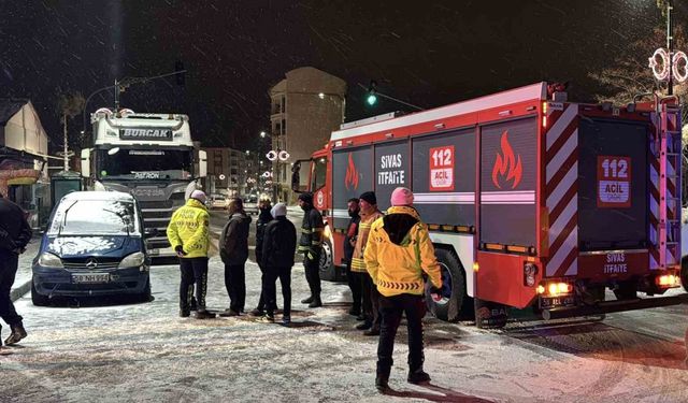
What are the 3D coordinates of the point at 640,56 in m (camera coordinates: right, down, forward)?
(13.49, -6.61, 28.36)

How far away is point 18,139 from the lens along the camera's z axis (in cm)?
4753

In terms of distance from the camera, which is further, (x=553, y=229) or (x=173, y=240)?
(x=173, y=240)

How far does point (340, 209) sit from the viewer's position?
1156 cm

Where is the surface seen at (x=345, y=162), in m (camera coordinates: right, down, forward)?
(0.03, -0.70, 11.30)

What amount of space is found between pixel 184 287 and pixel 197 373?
3.11m

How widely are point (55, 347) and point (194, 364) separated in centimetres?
188

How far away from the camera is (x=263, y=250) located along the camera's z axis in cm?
834

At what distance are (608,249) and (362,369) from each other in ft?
10.7

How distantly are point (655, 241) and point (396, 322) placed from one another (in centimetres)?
390

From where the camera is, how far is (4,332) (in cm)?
780

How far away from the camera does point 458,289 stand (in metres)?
8.02

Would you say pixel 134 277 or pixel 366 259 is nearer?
pixel 366 259

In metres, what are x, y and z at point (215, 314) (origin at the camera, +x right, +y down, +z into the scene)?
(-1.85, 1.62, 8.95)

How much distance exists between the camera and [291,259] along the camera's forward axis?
841 cm

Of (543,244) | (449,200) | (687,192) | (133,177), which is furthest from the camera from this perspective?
(687,192)

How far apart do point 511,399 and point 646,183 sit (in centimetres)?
373

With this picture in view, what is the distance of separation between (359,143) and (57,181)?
56.3ft

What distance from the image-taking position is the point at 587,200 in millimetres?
7055

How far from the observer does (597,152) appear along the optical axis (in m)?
7.14

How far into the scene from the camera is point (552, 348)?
6926 millimetres

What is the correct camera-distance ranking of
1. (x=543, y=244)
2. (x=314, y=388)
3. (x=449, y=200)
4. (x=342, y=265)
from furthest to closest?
(x=342, y=265) > (x=449, y=200) > (x=543, y=244) > (x=314, y=388)

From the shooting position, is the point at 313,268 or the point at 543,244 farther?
the point at 313,268
